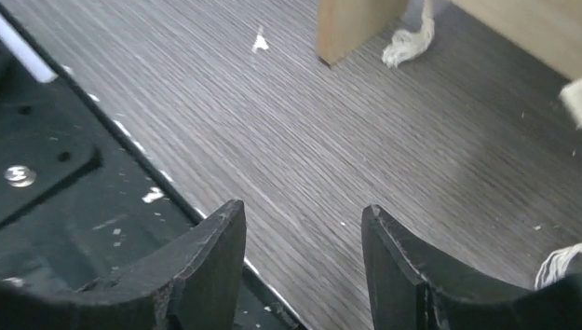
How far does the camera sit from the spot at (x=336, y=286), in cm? 18.6 cm.
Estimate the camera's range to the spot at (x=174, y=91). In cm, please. I'd say 24.0 cm.
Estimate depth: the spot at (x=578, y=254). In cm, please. Maybe 19.1 cm.
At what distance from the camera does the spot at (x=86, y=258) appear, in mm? 191 mm.
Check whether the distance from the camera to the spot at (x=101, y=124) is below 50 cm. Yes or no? Yes
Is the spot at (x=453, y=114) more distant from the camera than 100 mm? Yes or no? Yes
